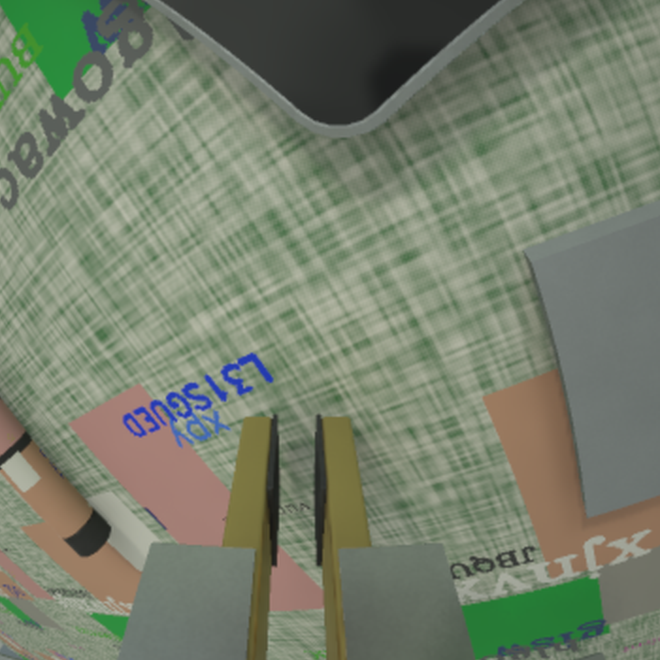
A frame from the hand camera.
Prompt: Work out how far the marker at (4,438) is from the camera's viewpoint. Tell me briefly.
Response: The marker at (4,438) is at a depth of 12.1 cm.

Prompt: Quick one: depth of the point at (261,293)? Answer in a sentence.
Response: The estimated depth of the point at (261,293) from the camera is 9.1 cm.

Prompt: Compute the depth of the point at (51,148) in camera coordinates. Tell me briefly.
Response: The scene depth at the point at (51,148) is 8.3 cm.

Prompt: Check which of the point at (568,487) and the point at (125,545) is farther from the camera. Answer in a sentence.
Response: In terms of distance to the camera, between the point at (568,487) and the point at (125,545) the larger belongs to the point at (125,545).

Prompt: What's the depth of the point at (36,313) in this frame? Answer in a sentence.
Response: The photo places the point at (36,313) at a depth of 10.7 cm.

